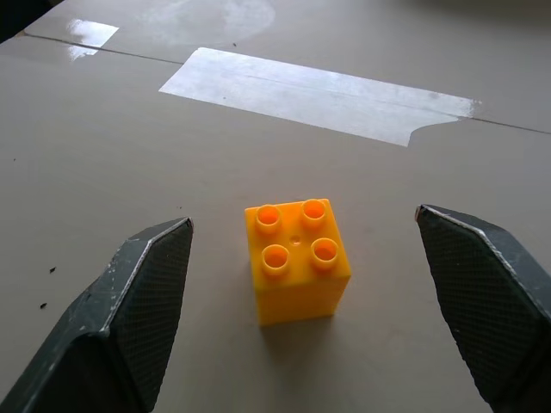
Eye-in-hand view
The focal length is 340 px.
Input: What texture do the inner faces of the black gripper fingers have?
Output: They are covered in fine ridges.
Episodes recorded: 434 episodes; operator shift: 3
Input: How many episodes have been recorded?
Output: 434 episodes have been recorded.
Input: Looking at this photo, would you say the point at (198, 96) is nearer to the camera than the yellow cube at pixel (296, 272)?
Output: nope
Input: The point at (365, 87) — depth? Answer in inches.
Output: 9 in
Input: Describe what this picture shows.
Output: A yellow-orange toy block sits on a greyish surface between two dark gripper fingers, with a strip of pale tape behind it.
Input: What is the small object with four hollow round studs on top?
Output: A toy building block
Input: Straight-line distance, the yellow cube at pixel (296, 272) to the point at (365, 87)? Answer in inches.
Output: 7 in
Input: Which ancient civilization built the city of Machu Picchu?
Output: The Inca
